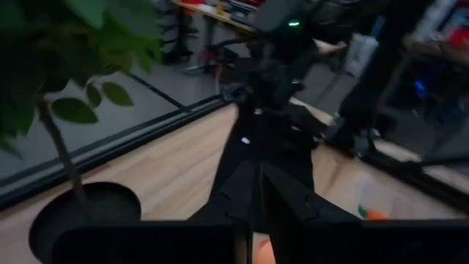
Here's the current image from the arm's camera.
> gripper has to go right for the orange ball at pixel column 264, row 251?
yes
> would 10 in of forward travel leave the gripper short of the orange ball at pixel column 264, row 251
no
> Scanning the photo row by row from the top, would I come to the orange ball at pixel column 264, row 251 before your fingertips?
no
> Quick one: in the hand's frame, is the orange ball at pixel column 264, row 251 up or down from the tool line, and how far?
9.2 in down
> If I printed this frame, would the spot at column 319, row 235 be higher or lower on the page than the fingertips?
lower
